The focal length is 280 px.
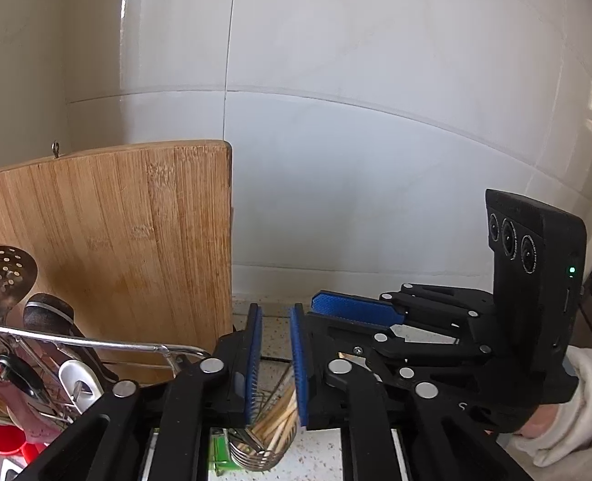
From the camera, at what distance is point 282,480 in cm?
31.7

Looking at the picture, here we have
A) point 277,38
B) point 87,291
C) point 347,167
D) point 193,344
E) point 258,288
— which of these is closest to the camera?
point 87,291

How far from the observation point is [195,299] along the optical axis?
21.0cm

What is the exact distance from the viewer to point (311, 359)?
8.6 cm

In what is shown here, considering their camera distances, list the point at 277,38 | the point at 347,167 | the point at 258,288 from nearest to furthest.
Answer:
1. the point at 277,38
2. the point at 347,167
3. the point at 258,288

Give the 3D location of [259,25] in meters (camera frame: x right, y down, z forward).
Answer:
(-0.039, -0.270, 0.273)

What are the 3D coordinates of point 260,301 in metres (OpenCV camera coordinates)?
(-0.065, 0.114, 0.517)

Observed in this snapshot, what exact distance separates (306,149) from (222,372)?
1.121 ft

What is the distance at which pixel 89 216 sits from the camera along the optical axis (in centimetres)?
15.6

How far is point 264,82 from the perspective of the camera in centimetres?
31.6

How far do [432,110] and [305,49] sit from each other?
20.5 cm

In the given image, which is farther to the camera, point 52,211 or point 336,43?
point 336,43

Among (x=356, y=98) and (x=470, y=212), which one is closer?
(x=356, y=98)

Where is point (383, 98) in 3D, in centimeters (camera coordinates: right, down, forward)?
(12.5, -19.6, 34.0)

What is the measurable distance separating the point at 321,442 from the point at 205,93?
0.557 meters

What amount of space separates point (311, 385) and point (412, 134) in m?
0.395

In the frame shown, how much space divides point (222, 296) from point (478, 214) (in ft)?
1.612

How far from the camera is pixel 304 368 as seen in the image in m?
0.082

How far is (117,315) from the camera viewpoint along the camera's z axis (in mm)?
200

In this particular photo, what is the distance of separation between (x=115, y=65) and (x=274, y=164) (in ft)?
0.905

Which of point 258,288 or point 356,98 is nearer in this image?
point 356,98

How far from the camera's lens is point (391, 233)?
45.7 cm

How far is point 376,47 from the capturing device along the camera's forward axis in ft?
0.982
